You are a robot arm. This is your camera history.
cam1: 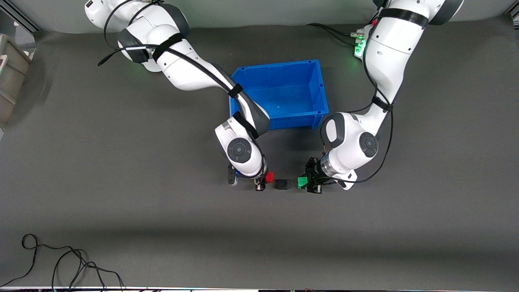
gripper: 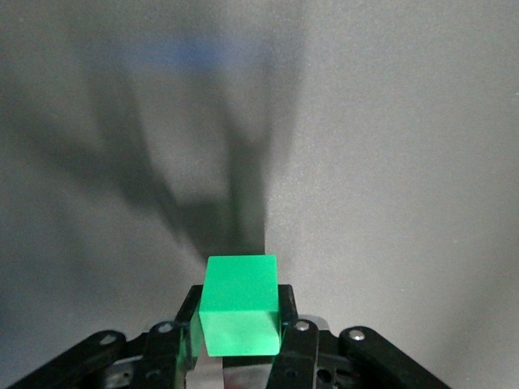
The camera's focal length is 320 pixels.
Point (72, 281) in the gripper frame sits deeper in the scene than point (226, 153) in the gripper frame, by 3.3 cm.
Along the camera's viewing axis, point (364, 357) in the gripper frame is 9.8 cm out.
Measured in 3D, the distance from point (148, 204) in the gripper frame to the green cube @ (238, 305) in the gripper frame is 7.1 cm.
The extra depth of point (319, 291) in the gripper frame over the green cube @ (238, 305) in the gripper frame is 8.0 cm.
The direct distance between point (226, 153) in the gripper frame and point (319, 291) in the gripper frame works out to 12.0 cm.
